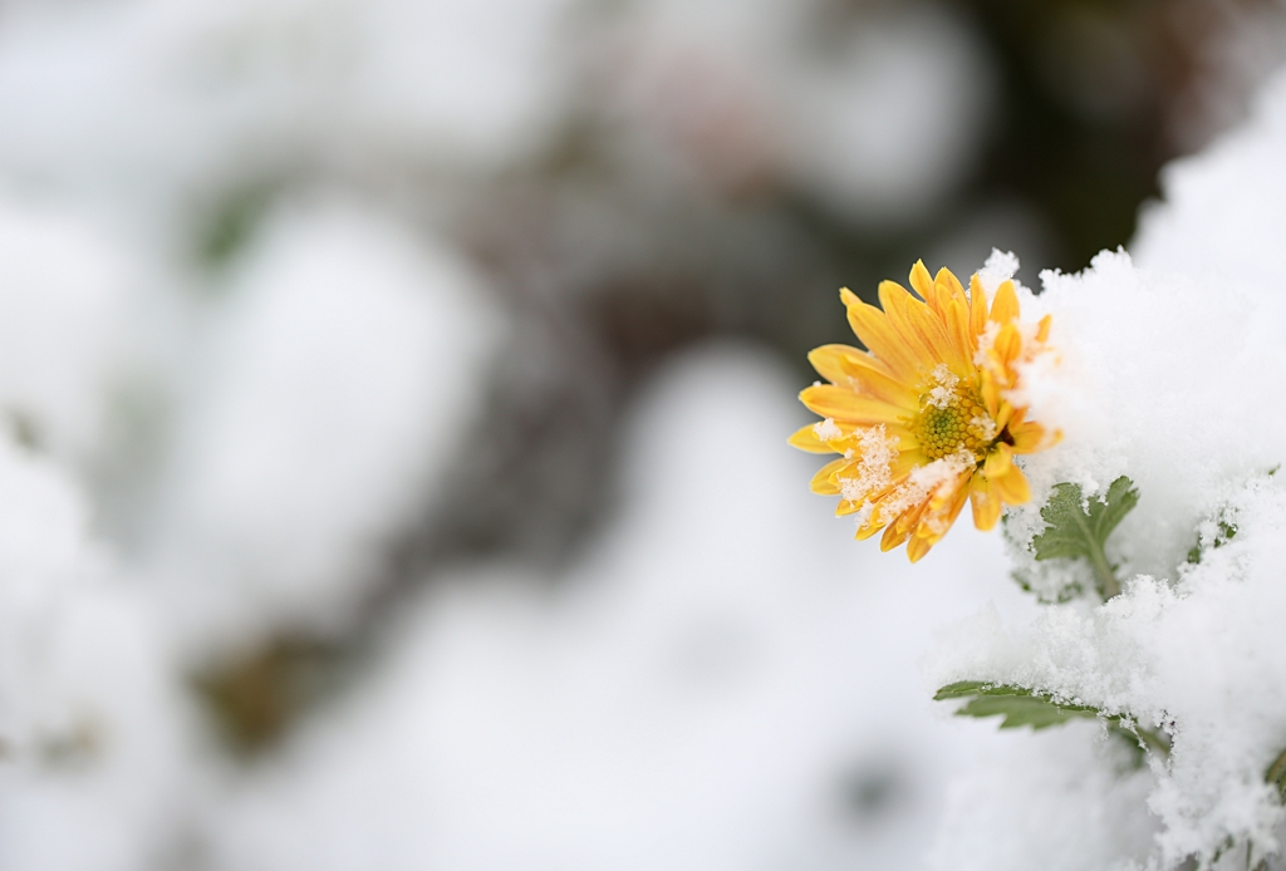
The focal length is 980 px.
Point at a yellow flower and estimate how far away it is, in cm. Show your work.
Position in the image: (923, 411)
Edge pixels: (886, 549), (960, 284)
Span in the image = √((960 − 886)² + (549 − 284)²) = 275 px
True span ≈ 4.5 cm
Depth = focal length × true span ÷ span in the image = 980 × 4.5 ÷ 275 = 16.0 cm
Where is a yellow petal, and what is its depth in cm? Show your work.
Position in the image: (849, 406)
Edge pixels: (800, 394), (904, 418)
Span in the image = √((904 − 800)² + (418 − 394)²) = 107 px
True span ≈ 1.8 cm
Depth = focal length × true span ÷ span in the image = 980 × 1.8 ÷ 107 = 16.5 cm
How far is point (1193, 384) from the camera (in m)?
0.158
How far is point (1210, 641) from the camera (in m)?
0.138
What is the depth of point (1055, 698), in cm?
14.5
